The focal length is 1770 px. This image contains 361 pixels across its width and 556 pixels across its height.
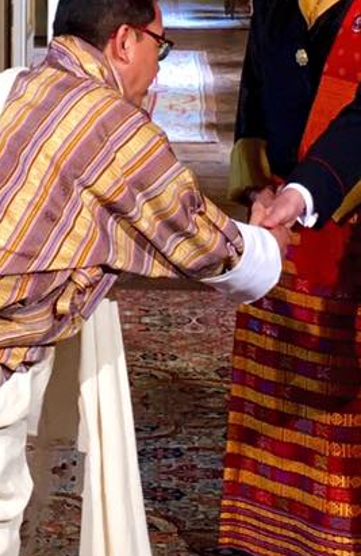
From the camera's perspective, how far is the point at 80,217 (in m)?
2.53

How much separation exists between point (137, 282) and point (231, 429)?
3.00 m

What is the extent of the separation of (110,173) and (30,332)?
254 mm

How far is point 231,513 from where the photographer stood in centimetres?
409

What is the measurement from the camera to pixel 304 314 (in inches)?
153

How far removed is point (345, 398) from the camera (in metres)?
3.87

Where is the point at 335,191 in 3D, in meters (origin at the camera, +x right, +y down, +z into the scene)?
(0.31, -0.17, 3.48)

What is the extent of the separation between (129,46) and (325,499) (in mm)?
1569

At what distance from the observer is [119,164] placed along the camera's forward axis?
252 centimetres

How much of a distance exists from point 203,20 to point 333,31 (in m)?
12.1

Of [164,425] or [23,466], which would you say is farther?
[164,425]

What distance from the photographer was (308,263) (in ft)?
12.6

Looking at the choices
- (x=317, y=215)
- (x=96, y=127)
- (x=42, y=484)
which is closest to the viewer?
(x=96, y=127)

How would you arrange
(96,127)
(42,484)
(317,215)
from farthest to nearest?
(42,484) > (317,215) > (96,127)

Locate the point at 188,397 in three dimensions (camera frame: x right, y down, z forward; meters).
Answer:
(0.02, 0.36, 5.38)

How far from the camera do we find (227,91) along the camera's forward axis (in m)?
11.7

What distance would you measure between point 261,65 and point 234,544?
1101 mm

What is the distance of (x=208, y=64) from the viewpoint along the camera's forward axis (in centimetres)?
1296

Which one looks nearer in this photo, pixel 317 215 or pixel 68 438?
pixel 317 215

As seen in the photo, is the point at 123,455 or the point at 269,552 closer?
the point at 123,455

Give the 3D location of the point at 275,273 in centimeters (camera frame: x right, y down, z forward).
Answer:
(15, -1, 284)

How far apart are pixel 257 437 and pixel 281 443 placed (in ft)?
0.22

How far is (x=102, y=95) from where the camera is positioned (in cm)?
254
